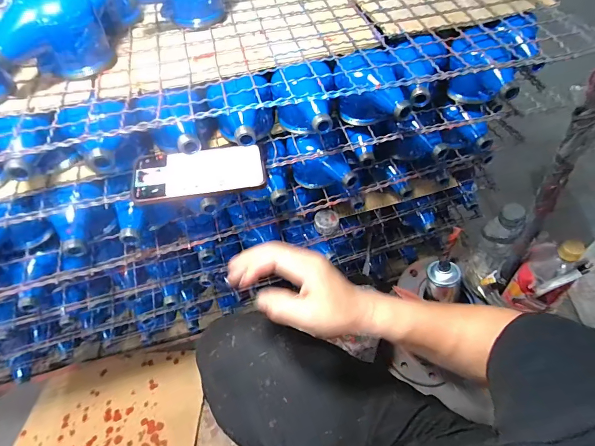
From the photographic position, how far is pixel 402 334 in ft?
1.211

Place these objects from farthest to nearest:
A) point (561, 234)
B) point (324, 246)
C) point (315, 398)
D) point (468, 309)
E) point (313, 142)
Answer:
point (561, 234) > point (324, 246) > point (313, 142) > point (315, 398) > point (468, 309)

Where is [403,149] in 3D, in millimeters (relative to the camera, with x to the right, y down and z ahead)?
(185, -128, 596)

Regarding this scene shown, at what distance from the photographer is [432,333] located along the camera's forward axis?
37.2 centimetres

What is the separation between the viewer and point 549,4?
19.22 inches

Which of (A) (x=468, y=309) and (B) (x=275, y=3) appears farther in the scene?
(B) (x=275, y=3)

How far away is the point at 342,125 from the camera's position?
520 mm

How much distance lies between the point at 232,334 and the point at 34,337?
1.514 feet

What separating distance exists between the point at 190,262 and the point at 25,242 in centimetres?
22.9

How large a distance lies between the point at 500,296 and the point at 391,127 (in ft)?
1.183

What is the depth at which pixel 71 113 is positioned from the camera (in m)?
0.421

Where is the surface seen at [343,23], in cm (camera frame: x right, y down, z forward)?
(6.7, -28.1, 49.4)

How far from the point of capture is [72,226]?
1.561ft

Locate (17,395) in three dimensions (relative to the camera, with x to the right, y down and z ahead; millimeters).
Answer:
(-659, 408, 898)

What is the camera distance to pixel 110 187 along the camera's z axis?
492mm

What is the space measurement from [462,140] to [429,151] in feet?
0.269

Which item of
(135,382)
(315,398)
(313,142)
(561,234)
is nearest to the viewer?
(315,398)

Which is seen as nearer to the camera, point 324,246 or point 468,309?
point 468,309

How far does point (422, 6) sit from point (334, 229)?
369 mm

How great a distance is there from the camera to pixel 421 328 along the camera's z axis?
0.372 meters

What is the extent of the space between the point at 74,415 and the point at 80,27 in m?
0.814

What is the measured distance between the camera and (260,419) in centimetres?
45.2
